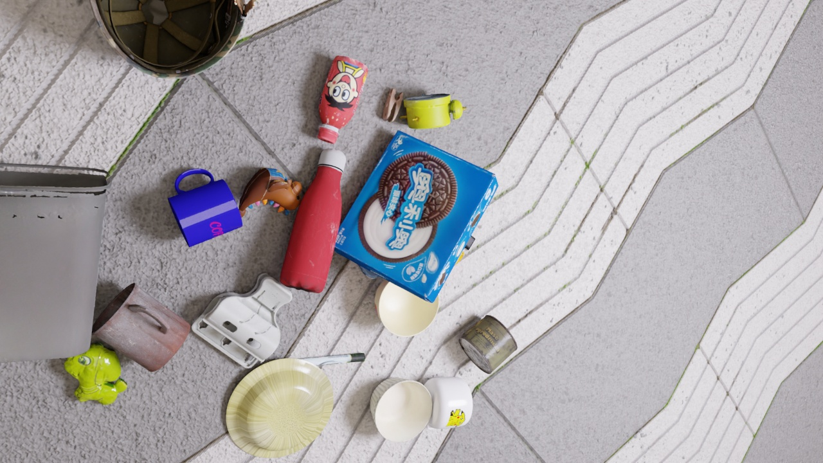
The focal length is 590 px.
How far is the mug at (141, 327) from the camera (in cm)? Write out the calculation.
Edges: (107, 305), (175, 354)
Real size across the view ≈ 12.1 cm
Size in the image = √((175 - 107)² + (354 - 305)²) = 84 px
Depth = focal length · real size / size in the image = 590 · 12.1 / 84 = 85.0 cm
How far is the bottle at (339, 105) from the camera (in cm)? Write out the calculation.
Edges: (353, 59), (325, 141)
Real size across the view ≈ 14.4 cm
Size in the image = √((353 - 325)² + (141 - 59)²) = 87 px
Depth = focal length · real size / size in the image = 590 · 14.4 / 87 = 97.7 cm
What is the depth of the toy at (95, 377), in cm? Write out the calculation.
Edges: (91, 345), (113, 402)
Real size across the view ≈ 9.1 cm
Size in the image = √((113 - 91)² + (402 - 345)²) = 61 px
Depth = focal length · real size / size in the image = 590 · 9.1 / 61 = 88.0 cm
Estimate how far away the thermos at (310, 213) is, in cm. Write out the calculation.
Edges: (335, 149), (300, 289)
Real size across the view ≈ 23.6 cm
Size in the image = √((335 - 300)² + (289 - 149)²) = 144 px
Depth = focal length · real size / size in the image = 590 · 23.6 / 144 = 96.7 cm
